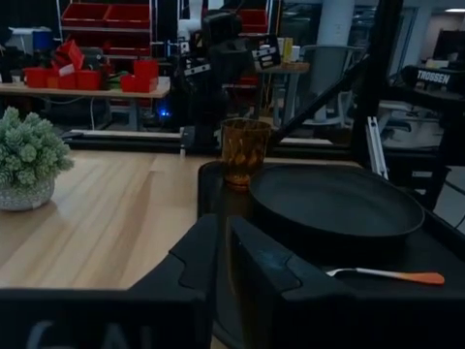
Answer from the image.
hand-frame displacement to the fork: Right: 251 millimetres / down: 176 millimetres / forward: 202 millimetres.
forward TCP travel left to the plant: 302 millimetres.
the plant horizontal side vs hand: Left.
